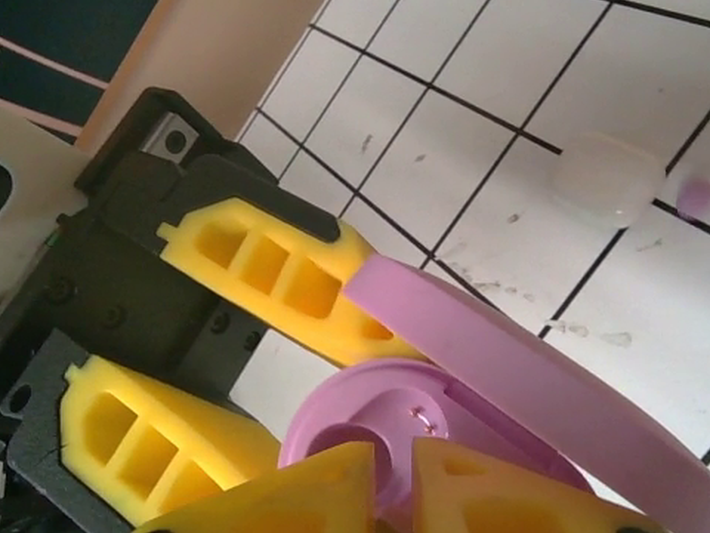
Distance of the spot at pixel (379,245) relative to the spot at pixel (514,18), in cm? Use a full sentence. The 3D distance between the spot at pixel (514,18) and the spot at pixel (379,245) comes to 18.9 centimetres.
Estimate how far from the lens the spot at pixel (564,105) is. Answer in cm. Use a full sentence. The camera sees the spot at pixel (564,105) at a depth of 35.9 centimetres.
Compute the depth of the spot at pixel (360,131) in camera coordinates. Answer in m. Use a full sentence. The spot at pixel (360,131) sits 0.486 metres from the camera.
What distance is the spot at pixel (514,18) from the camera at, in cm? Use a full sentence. The distance between the lens and the spot at pixel (514,18) is 40.9 centimetres.
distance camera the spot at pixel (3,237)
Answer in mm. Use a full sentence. From the lens, the spot at pixel (3,237) is about 136 millimetres away.
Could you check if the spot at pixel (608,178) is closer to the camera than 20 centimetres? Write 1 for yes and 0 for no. 0
